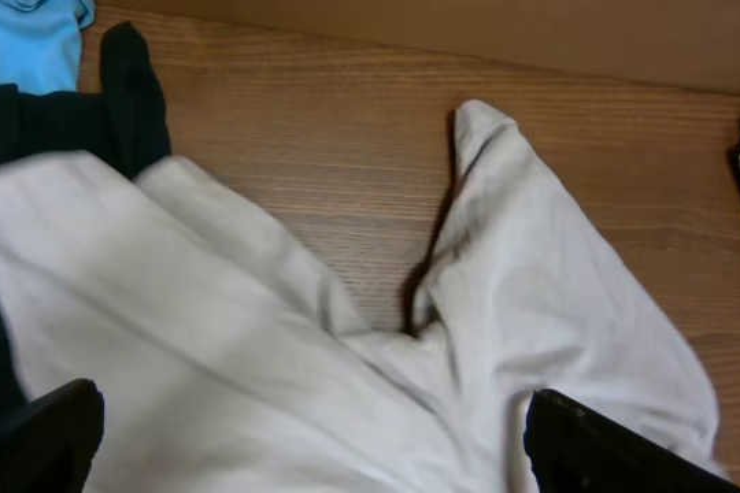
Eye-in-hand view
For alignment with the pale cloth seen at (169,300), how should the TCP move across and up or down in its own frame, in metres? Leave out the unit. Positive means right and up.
(-0.104, -0.097)

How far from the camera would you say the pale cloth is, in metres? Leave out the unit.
0.311

